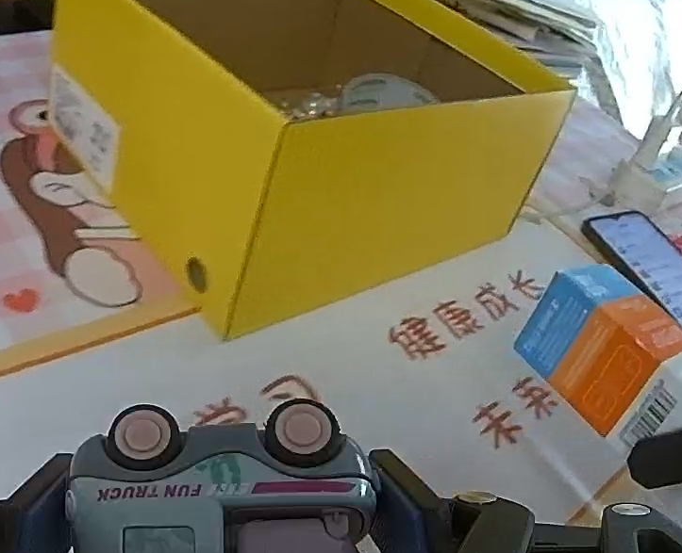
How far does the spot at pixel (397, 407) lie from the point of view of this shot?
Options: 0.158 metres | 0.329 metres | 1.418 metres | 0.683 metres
0.329 metres
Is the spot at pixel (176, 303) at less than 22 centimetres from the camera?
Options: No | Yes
No
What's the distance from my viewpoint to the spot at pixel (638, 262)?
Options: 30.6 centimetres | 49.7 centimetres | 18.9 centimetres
49.7 centimetres
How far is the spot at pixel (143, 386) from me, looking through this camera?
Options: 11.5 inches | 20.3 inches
11.5 inches
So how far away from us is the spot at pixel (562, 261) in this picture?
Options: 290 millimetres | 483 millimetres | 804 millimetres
483 millimetres
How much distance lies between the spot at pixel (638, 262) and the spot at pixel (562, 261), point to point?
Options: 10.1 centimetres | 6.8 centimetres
6.8 centimetres
